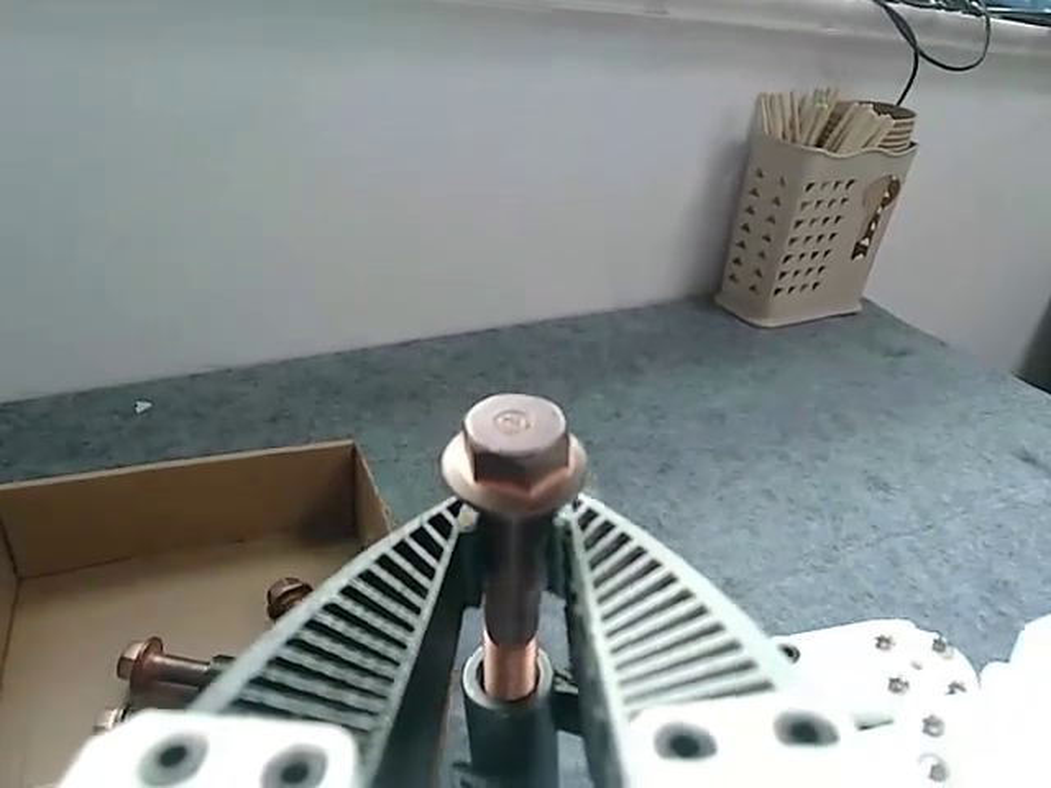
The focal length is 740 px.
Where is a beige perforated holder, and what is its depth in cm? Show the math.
Pixel: (816, 206)
Endpoints: (793, 321), (831, 153)
Apparent size = √((831 - 793)² + (321 - 153)²) = 172 px
Physical size ≈ 15.1 cm
Depth = focal length · physical size / apparent size = 740 · 15.1 / 172 = 65.0 cm
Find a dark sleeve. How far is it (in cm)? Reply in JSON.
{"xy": [493, 723], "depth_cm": 14.0}
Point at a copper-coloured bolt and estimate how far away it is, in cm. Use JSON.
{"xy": [513, 447], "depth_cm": 11.0}
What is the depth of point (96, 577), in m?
0.335
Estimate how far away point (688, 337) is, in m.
0.632
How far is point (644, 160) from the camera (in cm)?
59.1
